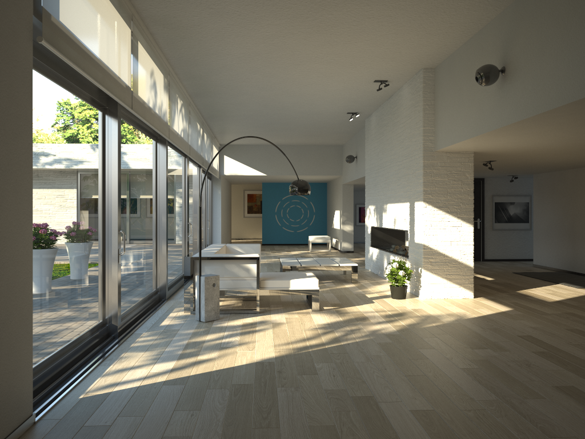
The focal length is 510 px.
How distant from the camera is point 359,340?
4.52m

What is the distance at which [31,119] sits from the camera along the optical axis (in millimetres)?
2714

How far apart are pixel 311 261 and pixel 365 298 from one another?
2046 mm

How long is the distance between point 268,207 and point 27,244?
1506 cm

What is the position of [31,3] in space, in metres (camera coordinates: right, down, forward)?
(-1.40, -1.12, 2.71)

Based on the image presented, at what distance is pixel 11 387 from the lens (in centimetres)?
250

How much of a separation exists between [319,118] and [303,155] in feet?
13.6

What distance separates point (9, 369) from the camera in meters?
2.49

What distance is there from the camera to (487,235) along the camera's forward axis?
39.0ft

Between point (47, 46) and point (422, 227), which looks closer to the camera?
point (47, 46)

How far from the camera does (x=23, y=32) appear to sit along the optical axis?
263 centimetres

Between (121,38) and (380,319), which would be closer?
(121,38)

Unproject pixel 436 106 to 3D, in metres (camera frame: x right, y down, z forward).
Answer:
(1.88, -1.40, 6.64)

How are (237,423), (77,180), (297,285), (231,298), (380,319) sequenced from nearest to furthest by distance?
(237,423) → (77,180) → (380,319) → (297,285) → (231,298)

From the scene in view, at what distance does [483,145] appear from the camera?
6122mm

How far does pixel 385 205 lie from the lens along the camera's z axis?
871 centimetres

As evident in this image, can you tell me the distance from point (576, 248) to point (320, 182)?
959 cm

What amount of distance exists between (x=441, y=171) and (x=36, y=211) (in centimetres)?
503

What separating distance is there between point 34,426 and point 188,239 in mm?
5776

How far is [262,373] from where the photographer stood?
3.59m

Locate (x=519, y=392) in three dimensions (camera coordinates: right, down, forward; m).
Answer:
(1.44, 1.14, 3.20)

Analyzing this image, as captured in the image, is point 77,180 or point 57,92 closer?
point 57,92

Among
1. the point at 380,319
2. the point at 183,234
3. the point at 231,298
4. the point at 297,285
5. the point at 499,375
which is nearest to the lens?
the point at 499,375
